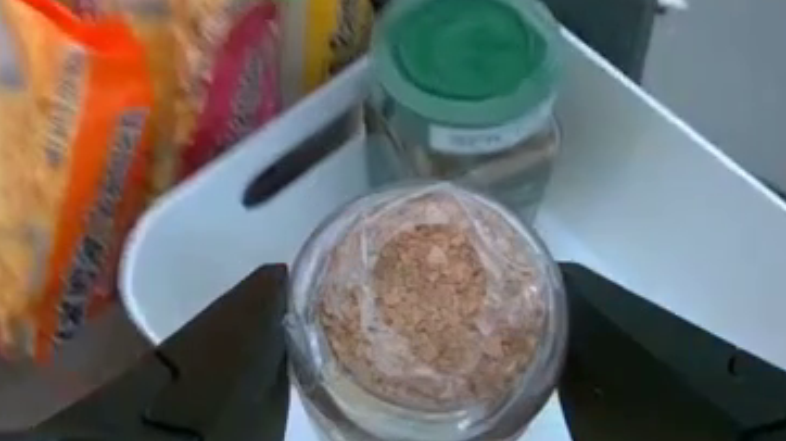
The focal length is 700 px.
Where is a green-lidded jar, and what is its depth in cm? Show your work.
Pixel: (467, 33)
Opposite edges: (374, 83), (551, 101)
Span in pixels = √((551 - 374)² + (101 - 83)²) = 178 px
True span ≈ 3.9 cm
Distance = focal length · true span / span in pixels = 700 · 3.9 / 178 = 15.3 cm
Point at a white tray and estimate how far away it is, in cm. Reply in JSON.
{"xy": [656, 213], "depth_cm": 20.8}
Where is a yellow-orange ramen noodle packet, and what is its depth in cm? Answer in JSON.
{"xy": [29, 79], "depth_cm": 16.5}
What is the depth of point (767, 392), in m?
0.065
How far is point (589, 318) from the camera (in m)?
0.088
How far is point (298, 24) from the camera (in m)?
0.190
